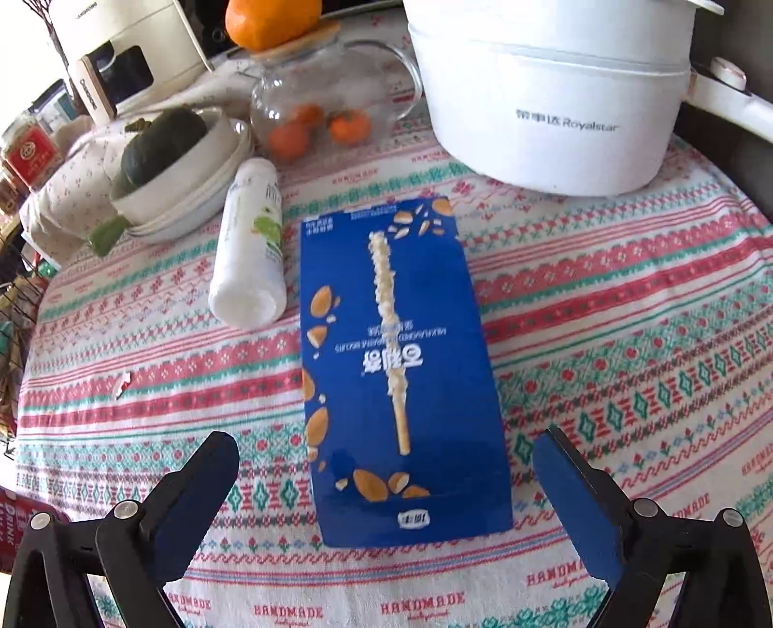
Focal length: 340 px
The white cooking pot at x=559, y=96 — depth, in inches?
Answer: 5 inches
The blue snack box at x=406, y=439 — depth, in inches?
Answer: 5 inches
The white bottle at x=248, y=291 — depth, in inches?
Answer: 7 inches
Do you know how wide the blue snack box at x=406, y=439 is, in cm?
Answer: 8 centimetres
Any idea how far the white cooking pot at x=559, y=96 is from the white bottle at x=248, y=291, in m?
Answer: 0.21 metres
